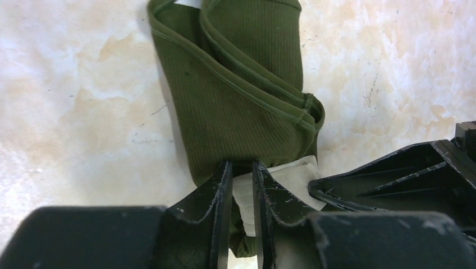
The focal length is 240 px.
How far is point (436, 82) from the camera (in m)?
0.263
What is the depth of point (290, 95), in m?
0.157
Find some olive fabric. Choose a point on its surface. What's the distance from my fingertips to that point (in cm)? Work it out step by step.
Where the fingertips would meet: at (241, 166), depth ≈ 14.9 cm
Olive fabric: at (227, 43), depth ≈ 14.3 cm
Forward = object depth - fingertip depth = 14.3 - 14.9 = -0.6 cm
Right of the fingertips ≈ -0.9 cm
Down from the fingertips ≈ -7.3 cm
Distance = √(forward² + right² + down²) = √((-0.6)² + (-0.9)² + (-7.3)²) = 7.4 cm
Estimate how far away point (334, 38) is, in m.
0.197
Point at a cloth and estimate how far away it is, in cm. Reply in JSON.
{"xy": [293, 174], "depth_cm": 16.8}
